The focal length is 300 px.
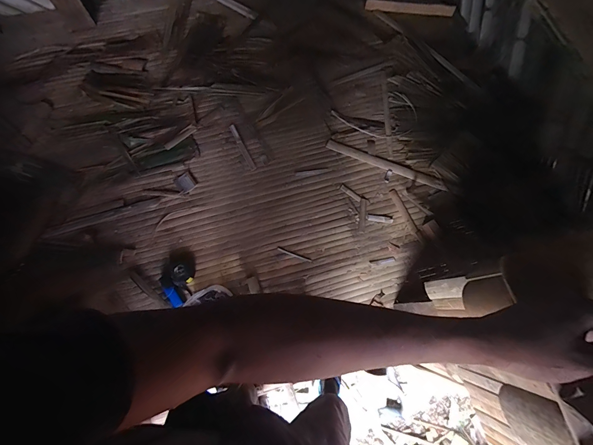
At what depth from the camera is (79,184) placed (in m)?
1.227

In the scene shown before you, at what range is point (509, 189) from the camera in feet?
4.152

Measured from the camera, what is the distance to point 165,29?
1.425m

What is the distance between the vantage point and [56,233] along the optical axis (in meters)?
1.107

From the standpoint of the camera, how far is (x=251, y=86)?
1303 mm

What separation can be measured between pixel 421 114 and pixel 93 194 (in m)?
1.387

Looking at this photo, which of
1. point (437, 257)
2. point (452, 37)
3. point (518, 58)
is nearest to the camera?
point (437, 257)

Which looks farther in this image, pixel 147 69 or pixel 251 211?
pixel 147 69

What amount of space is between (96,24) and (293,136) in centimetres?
116.3

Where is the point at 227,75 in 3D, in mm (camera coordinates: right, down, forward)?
(-306, -652, 1315)

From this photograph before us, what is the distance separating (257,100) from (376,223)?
73.1 centimetres

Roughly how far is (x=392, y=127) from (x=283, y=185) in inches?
21.27

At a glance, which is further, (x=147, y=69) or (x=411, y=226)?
(x=147, y=69)

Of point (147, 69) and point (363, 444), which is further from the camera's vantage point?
point (147, 69)

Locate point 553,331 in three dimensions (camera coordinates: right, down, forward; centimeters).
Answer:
(20.9, 8.8, 24.7)

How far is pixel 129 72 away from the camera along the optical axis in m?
1.307

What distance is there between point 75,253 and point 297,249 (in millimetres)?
826

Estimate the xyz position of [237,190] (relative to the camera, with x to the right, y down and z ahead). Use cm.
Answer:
(-23.7, -13.1, 119.0)

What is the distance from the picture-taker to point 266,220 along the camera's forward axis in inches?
45.57

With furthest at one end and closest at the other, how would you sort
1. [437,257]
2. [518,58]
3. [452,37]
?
[452,37] > [518,58] > [437,257]

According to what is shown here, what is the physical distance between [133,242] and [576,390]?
120.2 centimetres

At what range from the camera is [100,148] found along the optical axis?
119.9 centimetres

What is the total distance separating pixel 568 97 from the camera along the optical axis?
1100mm
